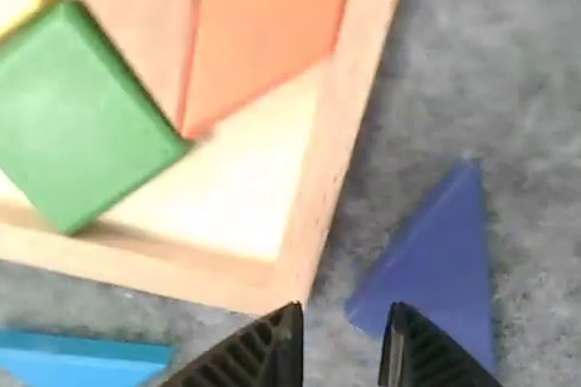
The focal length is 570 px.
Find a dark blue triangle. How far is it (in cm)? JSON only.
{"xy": [435, 261], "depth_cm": 13.3}
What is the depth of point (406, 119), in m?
0.125
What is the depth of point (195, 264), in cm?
12.9
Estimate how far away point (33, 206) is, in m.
0.128
